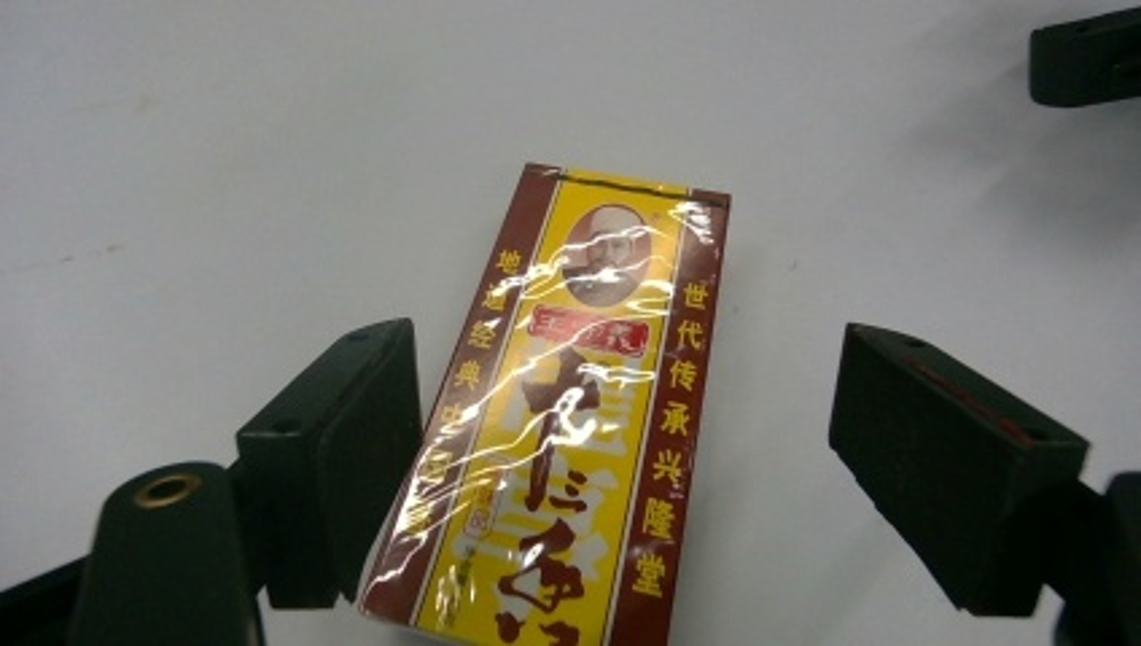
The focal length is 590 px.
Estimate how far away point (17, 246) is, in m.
0.19
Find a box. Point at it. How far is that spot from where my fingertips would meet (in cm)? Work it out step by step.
Where the fingertips would meet: at (620, 362), depth ≈ 11.4 cm
Box: at (528, 547), depth ≈ 11.5 cm
Ahead = object depth − fingertip depth = 11.5 − 11.4 = 0.1 cm
Right of the fingertips ≈ -1.8 cm
Down from the fingertips ≈ 3.7 cm
Total distance = √(ahead² + right² + down²) = √(0.1² + (-1.8)² + 3.7²) = 4.1 cm
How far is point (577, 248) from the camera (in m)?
0.15
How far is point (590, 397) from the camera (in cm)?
13.0
